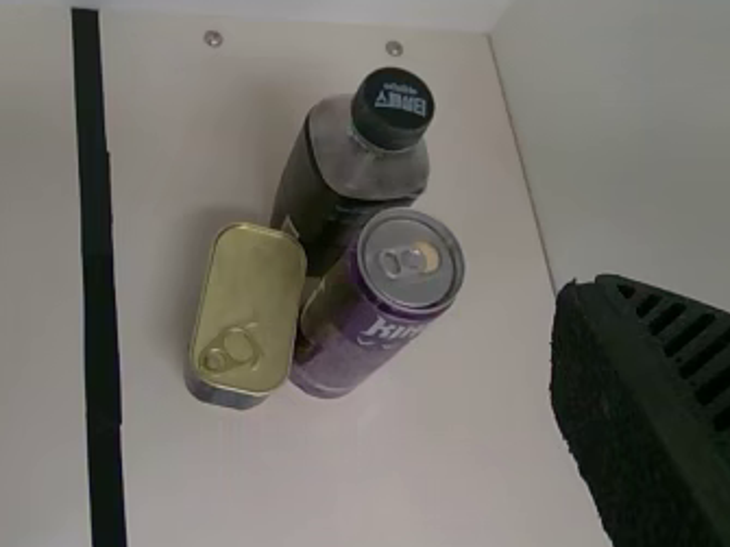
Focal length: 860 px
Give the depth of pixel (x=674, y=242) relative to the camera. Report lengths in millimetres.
It's roughly 508 millimetres from the lens.
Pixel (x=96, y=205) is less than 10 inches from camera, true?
no
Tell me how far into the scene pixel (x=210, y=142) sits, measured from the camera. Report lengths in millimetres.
573 millimetres or so.
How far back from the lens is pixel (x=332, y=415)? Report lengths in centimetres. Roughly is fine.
Depth: 53 centimetres.
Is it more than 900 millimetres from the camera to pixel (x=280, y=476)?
no
